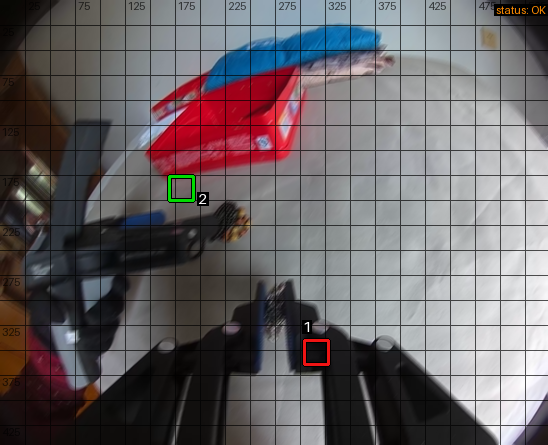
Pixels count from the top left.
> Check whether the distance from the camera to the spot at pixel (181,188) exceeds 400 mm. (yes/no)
No.
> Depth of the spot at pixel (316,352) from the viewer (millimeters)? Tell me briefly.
It's roughly 68 mm from the lens.
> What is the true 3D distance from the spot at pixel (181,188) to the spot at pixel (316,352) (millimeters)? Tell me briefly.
roughly 309 mm
